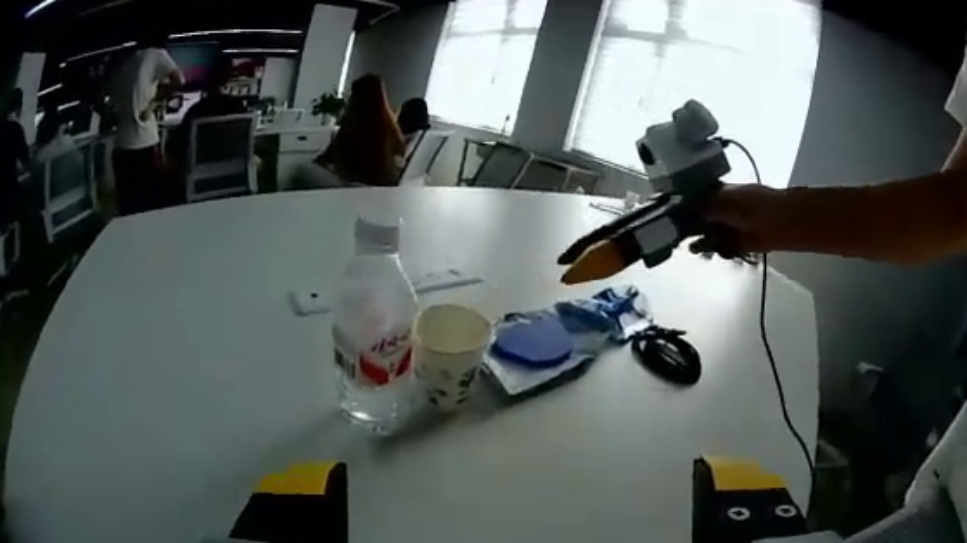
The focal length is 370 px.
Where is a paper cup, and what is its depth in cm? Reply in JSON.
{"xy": [450, 355], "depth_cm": 28.1}
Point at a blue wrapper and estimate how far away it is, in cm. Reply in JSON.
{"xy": [611, 308], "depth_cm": 54.1}
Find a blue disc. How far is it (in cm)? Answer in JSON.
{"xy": [535, 343], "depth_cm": 44.2}
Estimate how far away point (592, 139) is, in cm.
268.9
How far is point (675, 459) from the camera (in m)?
0.33
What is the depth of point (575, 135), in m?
2.78
